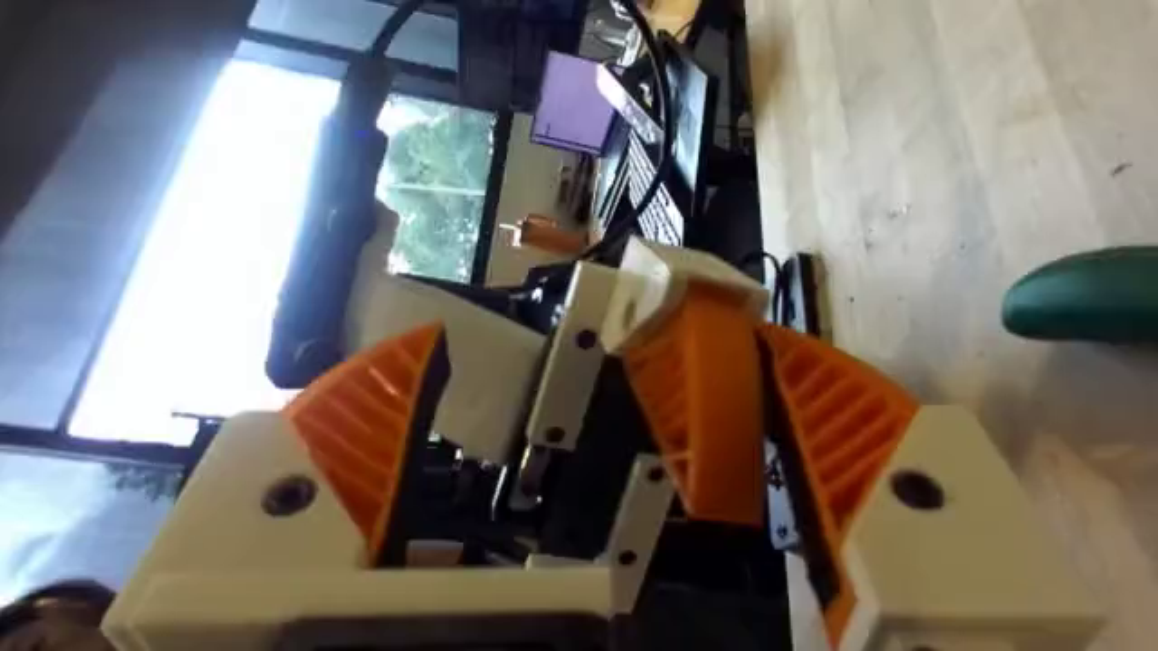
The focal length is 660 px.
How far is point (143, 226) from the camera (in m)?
2.126
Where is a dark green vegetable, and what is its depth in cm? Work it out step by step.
Location: (1086, 297)
Opposite edges: (1079, 254), (1079, 340)
Size in the image = 340 - 254 = 86 px
Real size ~ 2.9 cm
Depth = focal length * real size / size in the image = 660 * 2.9 / 86 = 22.3 cm
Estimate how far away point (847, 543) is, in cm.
10.3
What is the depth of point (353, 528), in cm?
10.6
